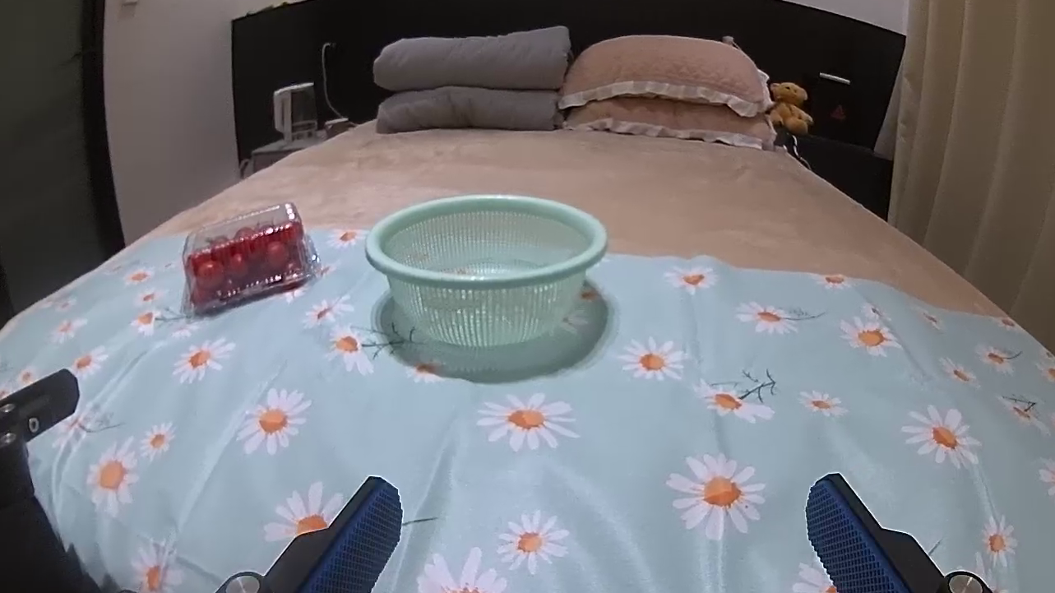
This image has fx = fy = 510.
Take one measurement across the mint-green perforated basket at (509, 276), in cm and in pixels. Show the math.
True span ≈ 15.4 cm
Opposite edges: (380, 271), (585, 271)
Span in pixels = 585 - 380 = 205 px
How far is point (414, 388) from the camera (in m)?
0.351
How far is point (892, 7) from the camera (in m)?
1.554
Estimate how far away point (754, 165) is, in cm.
119.4
